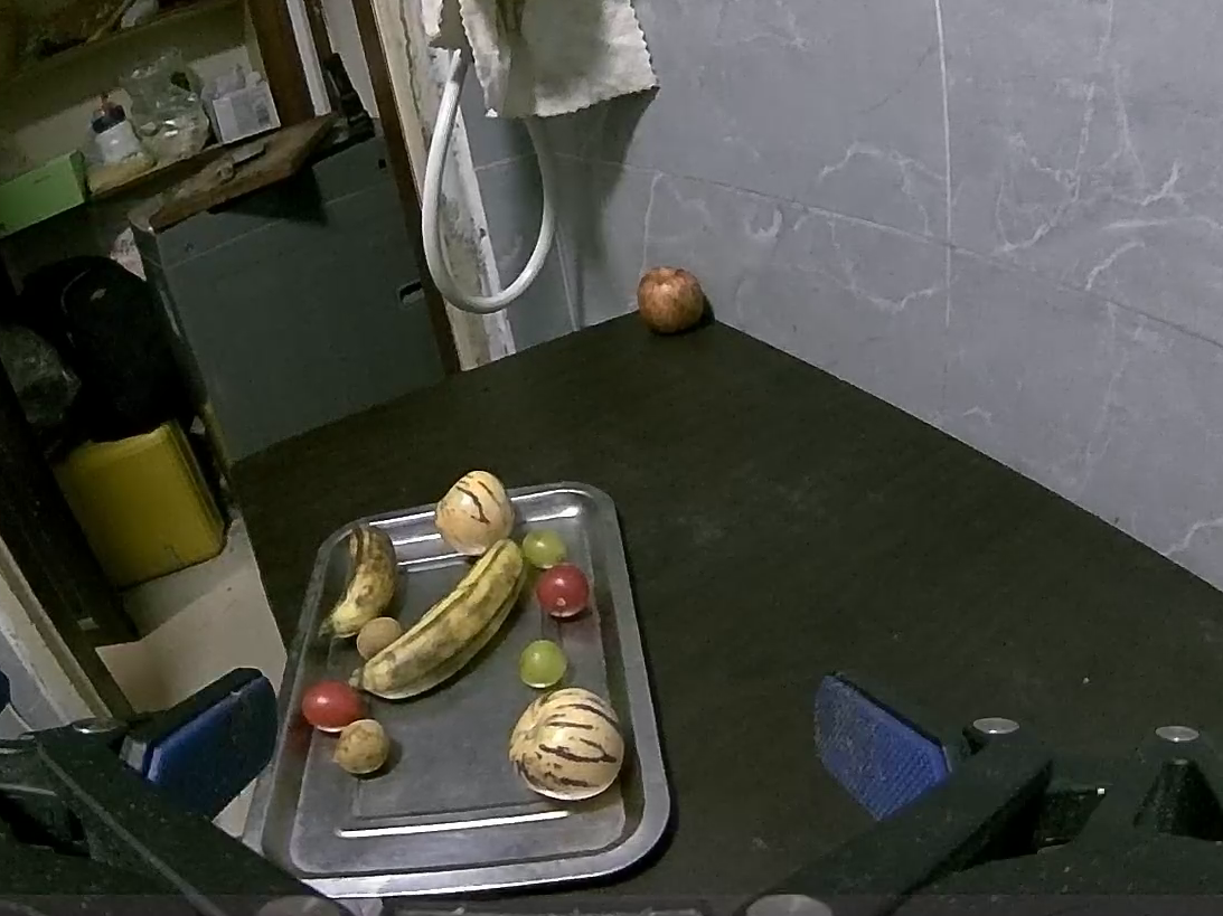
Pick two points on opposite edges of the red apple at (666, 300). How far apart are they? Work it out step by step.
Actual span ≈ 6.9 cm
Edge pixels: (637, 300), (707, 300)
Span in the image = 707 − 637 = 70 px
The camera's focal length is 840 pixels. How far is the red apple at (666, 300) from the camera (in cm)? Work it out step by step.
Distance from the camera = focal length × actual span / span in the image = 840 × 6.9 / 70 = 82.8 cm
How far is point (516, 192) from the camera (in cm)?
102.0
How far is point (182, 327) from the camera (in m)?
1.276
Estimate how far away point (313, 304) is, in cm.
137.0
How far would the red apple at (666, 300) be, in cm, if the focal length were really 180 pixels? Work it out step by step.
Distance from the camera = focal length × actual span / span in the image = 180 × 6.9 / 70 = 17.7 cm
